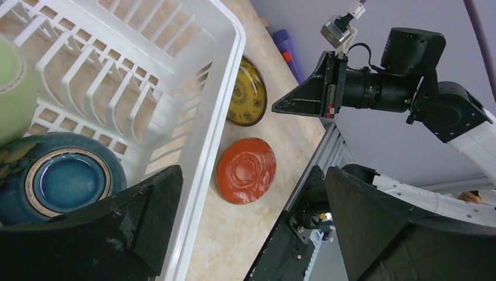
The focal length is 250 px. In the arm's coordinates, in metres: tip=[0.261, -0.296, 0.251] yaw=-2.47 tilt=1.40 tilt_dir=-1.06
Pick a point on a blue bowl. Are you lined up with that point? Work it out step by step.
Blue bowl: at (62, 172)
Where the gripper would land, going straight down: (123, 220)
Gap right in the image ≈ -0.079 m
Gap up in the image ≈ 0.022 m
Image right, in the arm's axes = (cos(yaw), sin(yaw)) = (cos(-2.47), sin(-2.47)) = (-0.783, -0.622)
Image up, in the arm's axes = (-sin(yaw), cos(yaw)) = (0.622, -0.783)
Move = gap right × image right + gap up × image up = -0.079 × (-0.783, -0.622) + 0.022 × (0.622, -0.783) = (0.076, 0.032) m
New position = tip + move = (0.261, -0.296) + (0.076, 0.032) = (0.337, -0.264) m
Length of the move = √(0.076² + 0.032²) = 0.082 m
Lined up (within 0.02 m)? 0.082 ≥ 0.02, so no
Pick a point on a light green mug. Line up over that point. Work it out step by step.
Light green mug: at (17, 82)
Where the gripper would land, going straight down: (123, 220)
Gap right in the image ≈ -0.125 m
Gap up in the image ≈ 0.069 m
Image right, in the arm's axes = (cos(yaw), sin(yaw)) = (cos(-2.47), sin(-2.47)) = (-0.783, -0.622)
Image up, in the arm's axes = (-sin(yaw), cos(yaw)) = (0.622, -0.783)
Move = gap right × image right + gap up × image up = -0.125 × (-0.783, -0.622) + 0.069 × (0.622, -0.783) = (0.141, 0.024) m
New position = tip + move = (0.261, -0.296) + (0.141, 0.024) = (0.402, -0.272) m
Length of the move = √(0.141² + 0.024²) = 0.143 m
Lined up before moving (within 0.02 m)? 0.143 ≥ 0.02, so no
